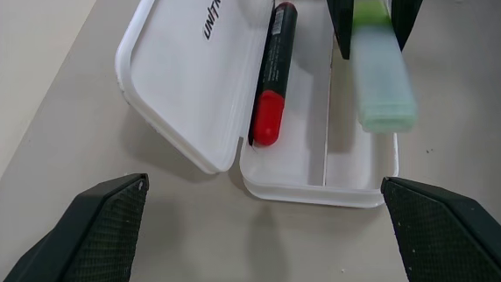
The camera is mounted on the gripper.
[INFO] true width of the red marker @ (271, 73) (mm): 16
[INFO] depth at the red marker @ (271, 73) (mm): 219
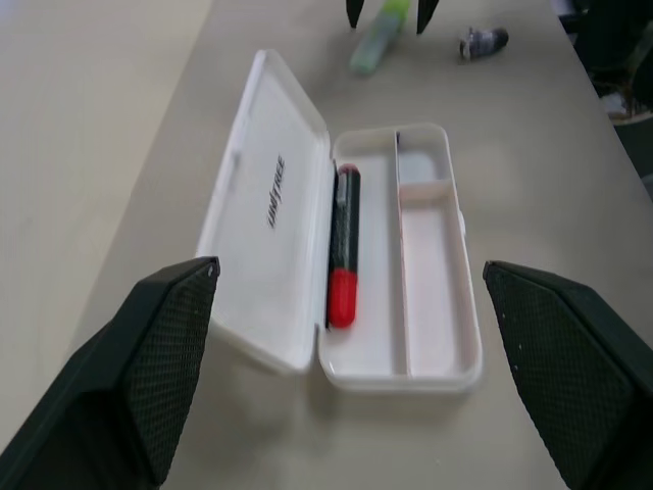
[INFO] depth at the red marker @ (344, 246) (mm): 243
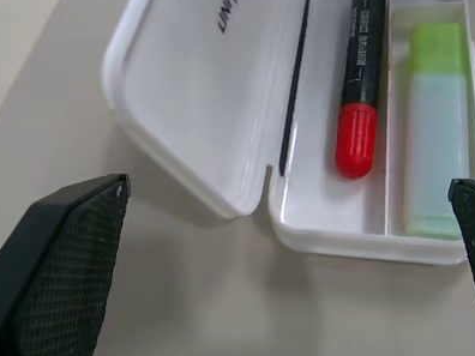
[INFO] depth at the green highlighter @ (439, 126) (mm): 202
